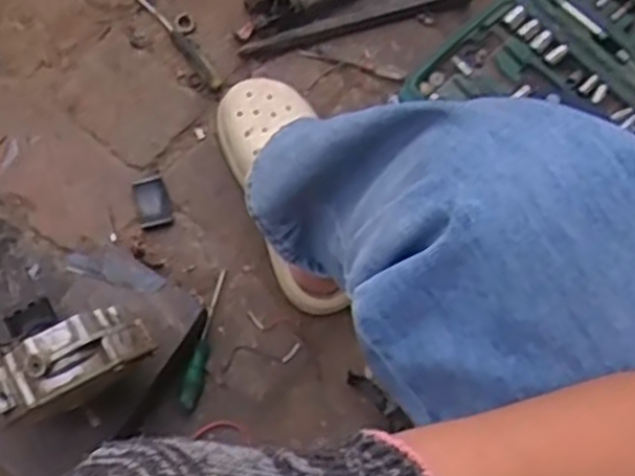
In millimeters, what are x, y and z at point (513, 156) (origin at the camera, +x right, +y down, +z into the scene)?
(84, -35, 346)

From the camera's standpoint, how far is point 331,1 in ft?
2.81

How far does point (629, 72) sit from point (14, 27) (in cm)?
66.0

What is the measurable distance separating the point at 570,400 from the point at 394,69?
0.63 m

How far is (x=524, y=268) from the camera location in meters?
0.34

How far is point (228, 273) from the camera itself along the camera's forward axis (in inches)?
31.56

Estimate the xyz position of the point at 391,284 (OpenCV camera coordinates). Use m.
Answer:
(0.036, 0.022, 0.389)

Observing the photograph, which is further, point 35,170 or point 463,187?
point 35,170

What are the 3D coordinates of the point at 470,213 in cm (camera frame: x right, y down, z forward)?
(6.6, -1.1, 35.0)

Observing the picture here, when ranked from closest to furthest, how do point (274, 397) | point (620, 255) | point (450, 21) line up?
point (620, 255) → point (274, 397) → point (450, 21)

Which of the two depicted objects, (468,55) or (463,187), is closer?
(463,187)

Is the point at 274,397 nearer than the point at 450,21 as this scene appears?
Yes

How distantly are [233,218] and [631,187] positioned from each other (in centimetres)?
51.3

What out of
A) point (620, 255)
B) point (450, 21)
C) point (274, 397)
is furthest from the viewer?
point (450, 21)

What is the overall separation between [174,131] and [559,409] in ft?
2.07

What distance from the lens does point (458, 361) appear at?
1.233 feet

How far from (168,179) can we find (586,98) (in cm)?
44.3

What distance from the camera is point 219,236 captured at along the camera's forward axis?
81.0cm

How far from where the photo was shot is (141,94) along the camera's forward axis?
2.766ft

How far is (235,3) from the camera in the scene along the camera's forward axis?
864mm

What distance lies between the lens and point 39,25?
857mm

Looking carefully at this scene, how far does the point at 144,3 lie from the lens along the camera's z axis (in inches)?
34.01

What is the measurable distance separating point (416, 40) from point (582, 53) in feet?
0.55
